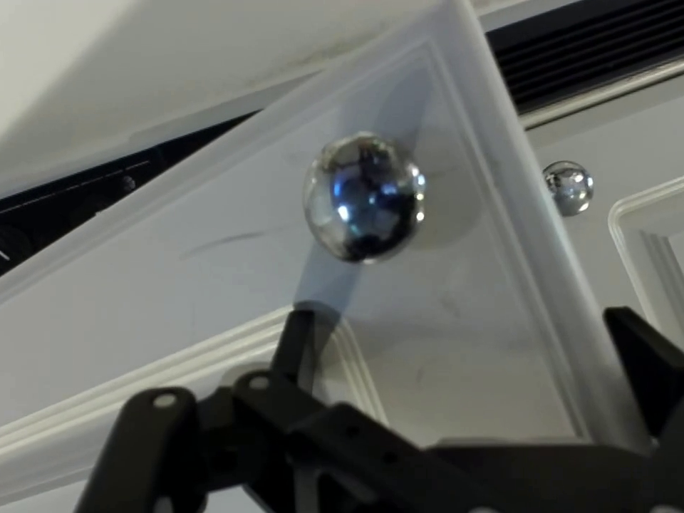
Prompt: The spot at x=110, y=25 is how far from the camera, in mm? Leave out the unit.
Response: 231

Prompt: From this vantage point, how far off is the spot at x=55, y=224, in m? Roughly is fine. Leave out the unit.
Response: 0.28

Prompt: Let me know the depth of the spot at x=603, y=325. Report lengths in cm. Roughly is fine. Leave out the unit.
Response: 13

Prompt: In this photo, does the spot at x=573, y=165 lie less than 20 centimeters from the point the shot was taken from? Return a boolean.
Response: False

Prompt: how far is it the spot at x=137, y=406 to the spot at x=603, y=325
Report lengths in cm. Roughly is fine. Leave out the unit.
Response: 11

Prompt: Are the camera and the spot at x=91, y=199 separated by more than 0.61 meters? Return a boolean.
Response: False

